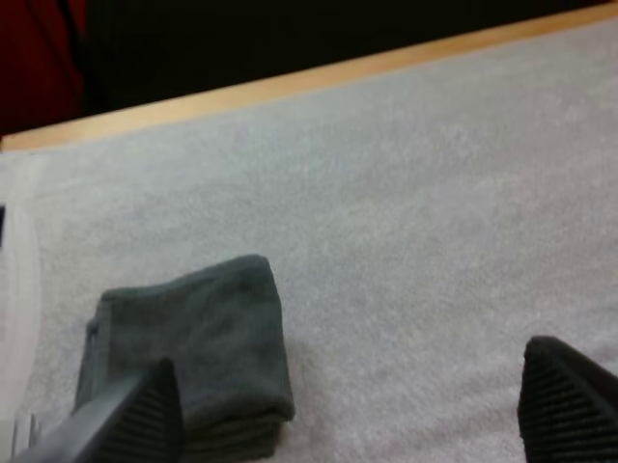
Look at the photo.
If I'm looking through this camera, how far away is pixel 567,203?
59.7 centimeters
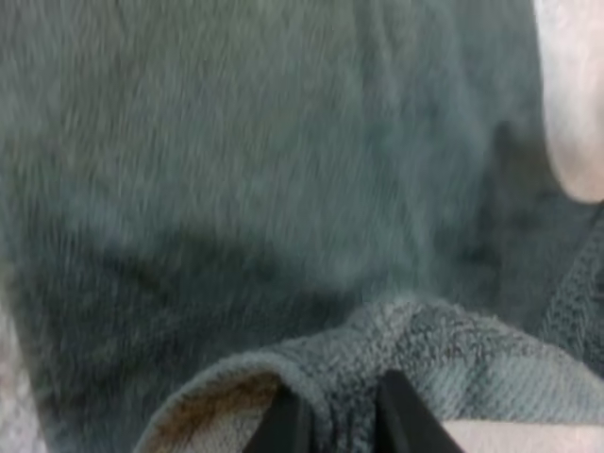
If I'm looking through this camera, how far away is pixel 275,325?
13.4 centimeters
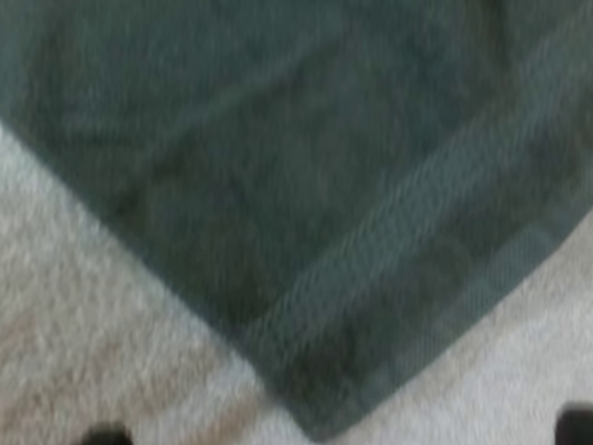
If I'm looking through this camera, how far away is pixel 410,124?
37.9 centimeters
